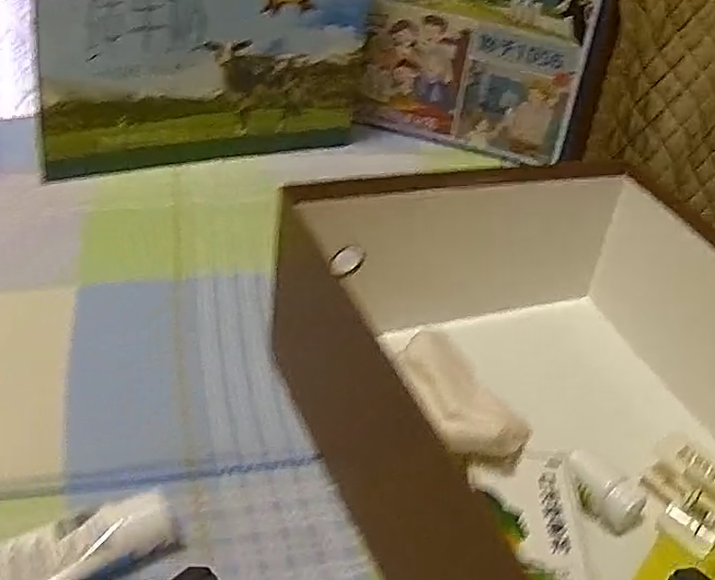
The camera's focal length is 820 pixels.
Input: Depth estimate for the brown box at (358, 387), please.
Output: Approximately 0.361 metres.
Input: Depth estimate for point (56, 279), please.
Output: Approximately 0.535 metres.
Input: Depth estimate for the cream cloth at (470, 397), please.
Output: Approximately 0.405 metres.
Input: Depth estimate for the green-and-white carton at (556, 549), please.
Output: Approximately 0.357 metres.
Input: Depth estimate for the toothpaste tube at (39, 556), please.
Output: Approximately 0.349 metres.
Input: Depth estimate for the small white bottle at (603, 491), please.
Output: Approximately 0.403 metres.
